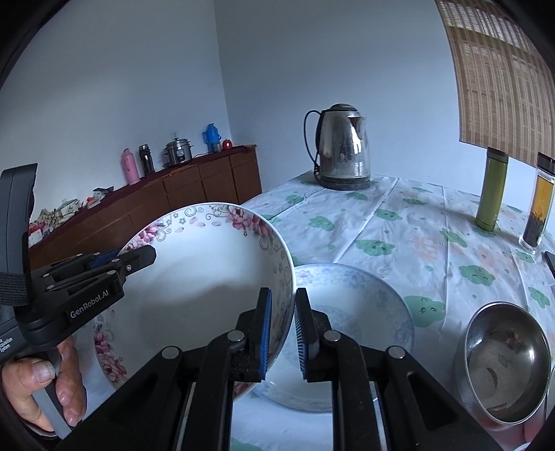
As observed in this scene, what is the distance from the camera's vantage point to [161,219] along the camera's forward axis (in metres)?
0.18

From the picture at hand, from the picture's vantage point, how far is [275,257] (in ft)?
0.49

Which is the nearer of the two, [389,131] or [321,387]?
[321,387]

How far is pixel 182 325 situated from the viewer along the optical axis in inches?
5.95

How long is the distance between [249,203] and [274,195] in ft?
0.25

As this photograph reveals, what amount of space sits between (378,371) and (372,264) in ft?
0.82

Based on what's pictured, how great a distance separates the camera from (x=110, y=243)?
1.37m

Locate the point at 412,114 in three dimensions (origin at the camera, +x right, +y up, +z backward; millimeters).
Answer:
(1037, 973, -1212)

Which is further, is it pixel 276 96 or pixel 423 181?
pixel 276 96

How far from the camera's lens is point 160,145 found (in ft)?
6.03

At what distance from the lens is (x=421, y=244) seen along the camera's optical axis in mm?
310

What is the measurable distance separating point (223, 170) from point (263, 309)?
7.362ft

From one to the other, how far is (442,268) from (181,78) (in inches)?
108.27

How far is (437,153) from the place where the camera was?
1.23 metres

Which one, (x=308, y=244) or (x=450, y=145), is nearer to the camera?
(x=308, y=244)

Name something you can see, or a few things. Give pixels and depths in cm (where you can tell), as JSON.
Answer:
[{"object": "steel bowl", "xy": [503, 360]}, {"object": "pale blue patterned plate", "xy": [353, 312], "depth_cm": 21.8}]

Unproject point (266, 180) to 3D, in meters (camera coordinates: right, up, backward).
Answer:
(-0.165, 0.716, -2.545)

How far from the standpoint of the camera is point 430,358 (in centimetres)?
14.7
